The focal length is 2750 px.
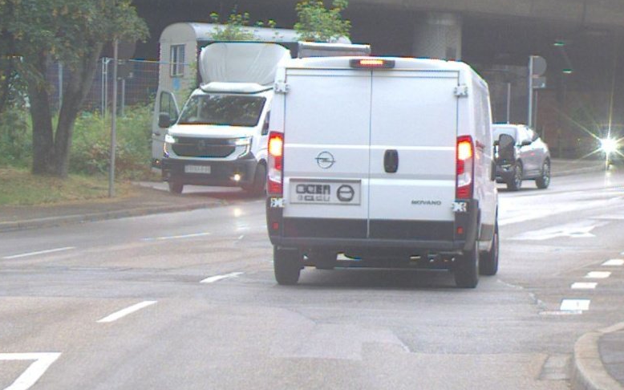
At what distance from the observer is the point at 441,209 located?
26092 mm

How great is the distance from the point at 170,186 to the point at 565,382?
131 feet

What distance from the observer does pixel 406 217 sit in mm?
26100

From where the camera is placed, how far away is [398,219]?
2613 cm

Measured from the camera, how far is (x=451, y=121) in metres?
26.1

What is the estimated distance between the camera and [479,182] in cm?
2604

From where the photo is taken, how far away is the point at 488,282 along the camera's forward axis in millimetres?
26702

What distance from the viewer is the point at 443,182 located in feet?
85.6

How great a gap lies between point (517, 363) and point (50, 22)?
2831cm

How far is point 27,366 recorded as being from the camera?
17.8m

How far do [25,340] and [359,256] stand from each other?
30.3ft

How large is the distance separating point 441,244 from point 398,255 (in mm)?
456

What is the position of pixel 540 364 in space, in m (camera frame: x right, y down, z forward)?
(1.56, 1.15, 18.85)

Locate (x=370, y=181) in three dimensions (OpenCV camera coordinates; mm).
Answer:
(562, -124, 26162)

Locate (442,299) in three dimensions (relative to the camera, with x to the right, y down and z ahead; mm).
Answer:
(1222, 977, 25872)

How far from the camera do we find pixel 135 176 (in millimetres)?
57703

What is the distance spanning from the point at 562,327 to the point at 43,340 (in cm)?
463
